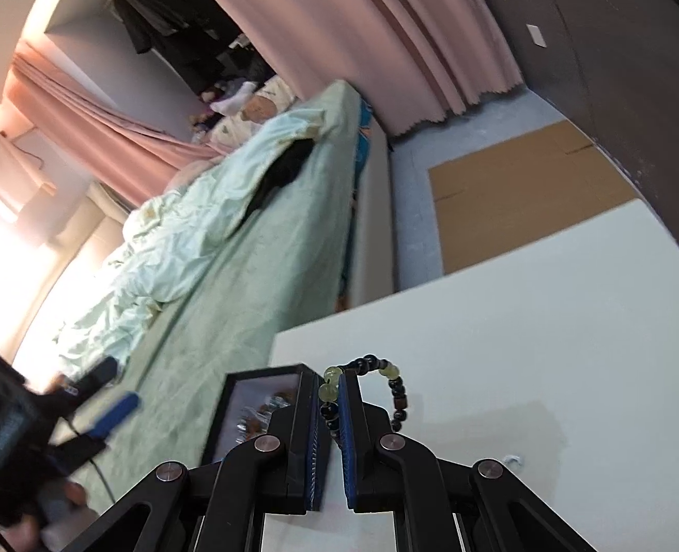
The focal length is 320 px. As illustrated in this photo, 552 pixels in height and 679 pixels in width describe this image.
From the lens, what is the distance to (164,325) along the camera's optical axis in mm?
670

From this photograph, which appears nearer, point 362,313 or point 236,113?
point 362,313

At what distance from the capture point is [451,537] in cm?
4.3

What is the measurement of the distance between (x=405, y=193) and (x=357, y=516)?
1215mm

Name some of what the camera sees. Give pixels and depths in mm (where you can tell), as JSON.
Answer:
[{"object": "box", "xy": [264, 400], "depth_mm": 295}, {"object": "small silver ring", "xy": [511, 459]}]

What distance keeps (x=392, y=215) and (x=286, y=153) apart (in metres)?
0.568

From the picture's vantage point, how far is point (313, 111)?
77.9 cm

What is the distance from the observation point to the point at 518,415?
17.6 cm

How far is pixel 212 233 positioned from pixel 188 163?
1.321m

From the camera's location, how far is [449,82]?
1215 millimetres

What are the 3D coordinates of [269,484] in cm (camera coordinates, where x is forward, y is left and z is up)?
(6.5, 1.7, -5.1)

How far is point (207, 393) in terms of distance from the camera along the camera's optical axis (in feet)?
1.309

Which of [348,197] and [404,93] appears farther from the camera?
[404,93]

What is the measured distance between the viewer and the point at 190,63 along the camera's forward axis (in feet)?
5.211

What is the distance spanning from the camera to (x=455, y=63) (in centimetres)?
115.1

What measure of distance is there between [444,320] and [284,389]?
15.9 cm

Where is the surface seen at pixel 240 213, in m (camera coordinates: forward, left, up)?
(0.733, 0.238, 0.153)
